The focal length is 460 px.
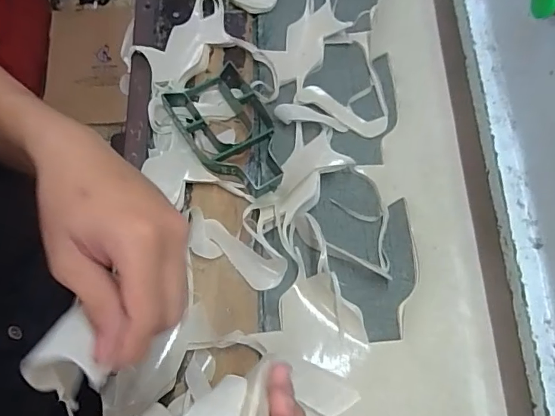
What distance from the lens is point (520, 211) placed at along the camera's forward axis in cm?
51.6

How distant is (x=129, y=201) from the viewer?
0.234 meters

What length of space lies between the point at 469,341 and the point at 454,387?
2.22 inches

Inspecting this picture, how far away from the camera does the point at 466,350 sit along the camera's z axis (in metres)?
0.554

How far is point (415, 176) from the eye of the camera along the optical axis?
622 mm

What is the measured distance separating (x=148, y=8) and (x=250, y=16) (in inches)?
6.12

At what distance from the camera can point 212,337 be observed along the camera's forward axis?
20.45 inches

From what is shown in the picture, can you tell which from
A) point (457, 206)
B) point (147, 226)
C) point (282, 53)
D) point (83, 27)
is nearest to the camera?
point (147, 226)

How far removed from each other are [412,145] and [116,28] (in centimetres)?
169.4

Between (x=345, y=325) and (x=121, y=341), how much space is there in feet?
1.159

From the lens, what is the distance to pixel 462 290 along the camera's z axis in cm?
57.5

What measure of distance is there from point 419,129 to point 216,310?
1.203ft

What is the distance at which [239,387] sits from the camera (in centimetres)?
28.2

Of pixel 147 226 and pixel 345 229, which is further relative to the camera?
pixel 345 229

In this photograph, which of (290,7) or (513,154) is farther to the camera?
(290,7)

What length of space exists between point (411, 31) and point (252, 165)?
312 mm

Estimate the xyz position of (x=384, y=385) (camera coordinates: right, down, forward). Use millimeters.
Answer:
(121, 206, 531)

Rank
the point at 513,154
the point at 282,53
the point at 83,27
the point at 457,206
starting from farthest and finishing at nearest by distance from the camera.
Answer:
the point at 83,27 > the point at 282,53 > the point at 457,206 > the point at 513,154

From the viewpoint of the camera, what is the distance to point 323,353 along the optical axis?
1.756ft

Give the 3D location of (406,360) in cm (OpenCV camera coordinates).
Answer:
(15.0, 18.1, 54.5)

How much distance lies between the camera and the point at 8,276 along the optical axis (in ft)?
1.061

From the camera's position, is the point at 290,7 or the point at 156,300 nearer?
the point at 156,300

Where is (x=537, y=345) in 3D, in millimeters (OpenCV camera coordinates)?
(256, 137, 470)
